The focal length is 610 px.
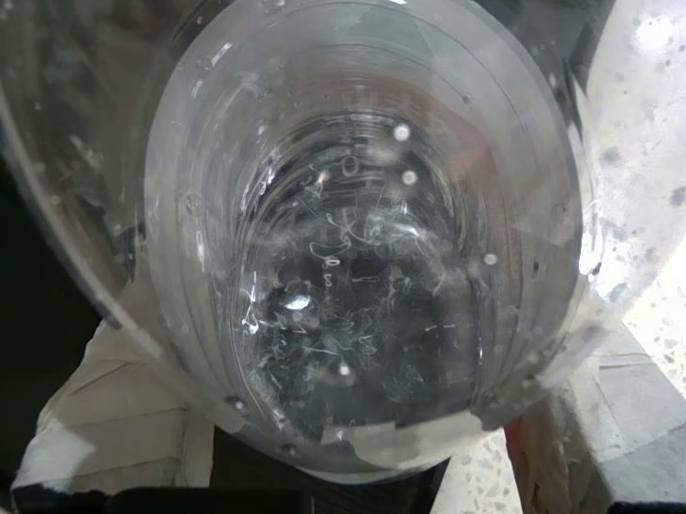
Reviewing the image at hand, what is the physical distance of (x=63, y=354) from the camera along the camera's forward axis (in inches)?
8.31

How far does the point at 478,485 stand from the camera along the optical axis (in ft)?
0.617

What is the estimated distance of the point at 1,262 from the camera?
0.222 metres

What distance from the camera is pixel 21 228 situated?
223 millimetres
